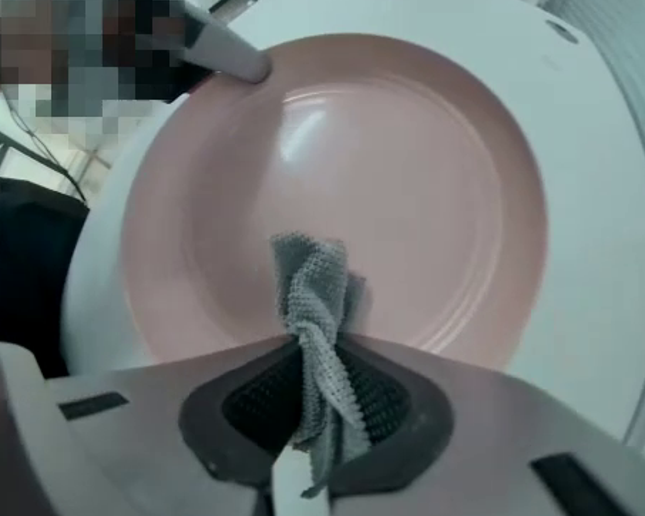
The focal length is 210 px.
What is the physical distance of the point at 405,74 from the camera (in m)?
0.110

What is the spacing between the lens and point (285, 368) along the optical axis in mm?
87

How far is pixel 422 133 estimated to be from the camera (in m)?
0.119

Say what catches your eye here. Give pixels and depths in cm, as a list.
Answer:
- cloth [315,288]: 10.9 cm

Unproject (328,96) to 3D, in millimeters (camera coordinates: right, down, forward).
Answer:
(4, -120, 133)

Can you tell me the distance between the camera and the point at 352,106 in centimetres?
13.0

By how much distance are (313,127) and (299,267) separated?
102mm

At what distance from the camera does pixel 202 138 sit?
15.0cm

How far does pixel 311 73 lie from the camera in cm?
12.8

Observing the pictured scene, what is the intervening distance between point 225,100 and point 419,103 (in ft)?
0.497

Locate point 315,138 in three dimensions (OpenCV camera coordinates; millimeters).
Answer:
(-5, -83, 137)

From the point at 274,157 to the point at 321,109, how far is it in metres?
0.051

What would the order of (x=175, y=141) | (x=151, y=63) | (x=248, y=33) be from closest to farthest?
(x=151, y=63), (x=175, y=141), (x=248, y=33)

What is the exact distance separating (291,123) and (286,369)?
0.157m

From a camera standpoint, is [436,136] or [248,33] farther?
[248,33]

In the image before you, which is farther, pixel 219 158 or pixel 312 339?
pixel 219 158

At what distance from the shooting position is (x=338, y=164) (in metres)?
0.133

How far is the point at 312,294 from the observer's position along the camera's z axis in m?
0.108
